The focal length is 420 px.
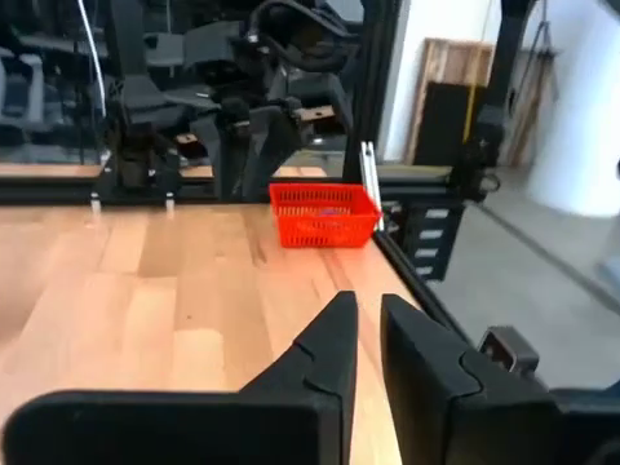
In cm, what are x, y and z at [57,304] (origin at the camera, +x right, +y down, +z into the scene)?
(-27.3, 7.8, 45.8)

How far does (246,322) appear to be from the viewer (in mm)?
464

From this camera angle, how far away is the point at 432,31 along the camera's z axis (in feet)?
8.576

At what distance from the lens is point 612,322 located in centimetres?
160.8

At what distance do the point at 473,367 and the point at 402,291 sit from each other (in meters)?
0.494

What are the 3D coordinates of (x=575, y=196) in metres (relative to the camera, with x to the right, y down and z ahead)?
(1.687, -0.226, 2.582)

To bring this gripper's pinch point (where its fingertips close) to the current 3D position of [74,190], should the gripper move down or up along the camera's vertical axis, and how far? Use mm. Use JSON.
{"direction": "up", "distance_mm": 86}

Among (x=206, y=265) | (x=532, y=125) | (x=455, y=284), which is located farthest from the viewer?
(x=532, y=125)

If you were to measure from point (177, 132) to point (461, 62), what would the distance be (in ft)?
8.501

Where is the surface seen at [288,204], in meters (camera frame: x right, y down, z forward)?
(-0.035, -0.046, 0.692)

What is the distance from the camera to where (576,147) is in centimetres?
248.1

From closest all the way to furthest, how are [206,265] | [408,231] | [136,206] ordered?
[206,265] → [136,206] → [408,231]

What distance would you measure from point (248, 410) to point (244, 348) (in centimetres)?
41.1

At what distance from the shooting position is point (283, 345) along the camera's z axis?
43.9 cm

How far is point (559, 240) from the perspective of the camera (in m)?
2.199

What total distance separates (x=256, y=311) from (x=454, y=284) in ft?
4.648

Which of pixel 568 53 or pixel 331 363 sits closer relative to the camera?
pixel 331 363

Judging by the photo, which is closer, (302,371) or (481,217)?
(302,371)

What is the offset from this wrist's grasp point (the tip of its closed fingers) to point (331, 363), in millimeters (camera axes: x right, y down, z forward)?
(-11, 1, -41)

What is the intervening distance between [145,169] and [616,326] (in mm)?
1792

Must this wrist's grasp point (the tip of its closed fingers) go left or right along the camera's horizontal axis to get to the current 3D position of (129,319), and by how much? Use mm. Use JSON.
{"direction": "left", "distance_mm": 205}

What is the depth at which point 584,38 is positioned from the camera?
2.309m

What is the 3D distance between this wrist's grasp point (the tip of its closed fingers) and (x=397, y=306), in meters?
0.014

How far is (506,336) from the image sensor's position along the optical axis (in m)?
0.395

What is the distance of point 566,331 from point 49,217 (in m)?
1.671

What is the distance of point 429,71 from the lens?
107.03 inches

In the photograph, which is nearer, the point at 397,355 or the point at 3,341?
the point at 397,355
